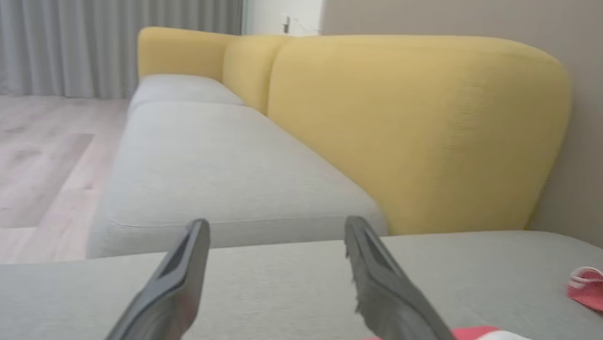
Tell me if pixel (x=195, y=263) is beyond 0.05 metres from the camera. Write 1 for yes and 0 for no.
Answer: 1
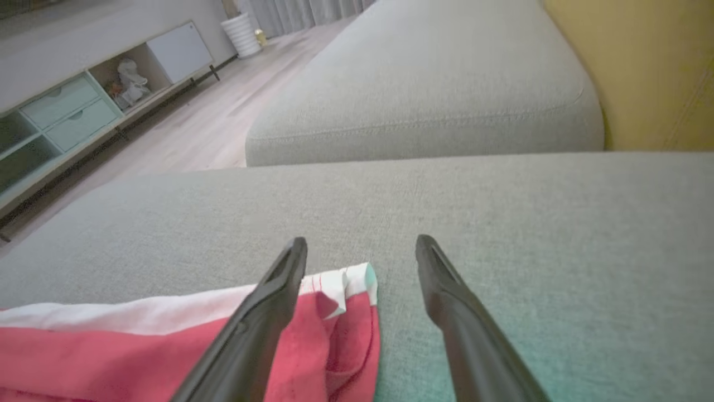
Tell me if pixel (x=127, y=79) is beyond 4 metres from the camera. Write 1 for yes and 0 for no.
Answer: 0
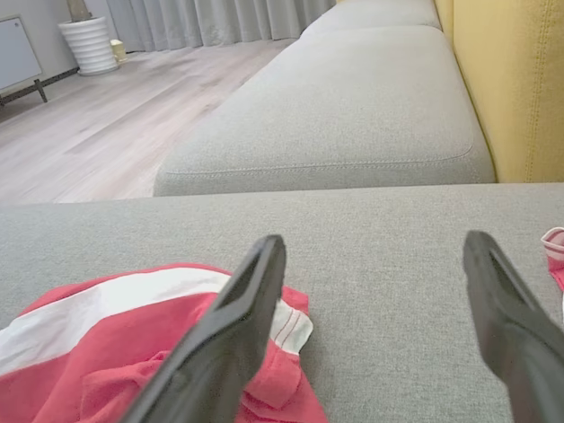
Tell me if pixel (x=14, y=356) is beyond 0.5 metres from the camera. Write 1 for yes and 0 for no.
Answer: 0
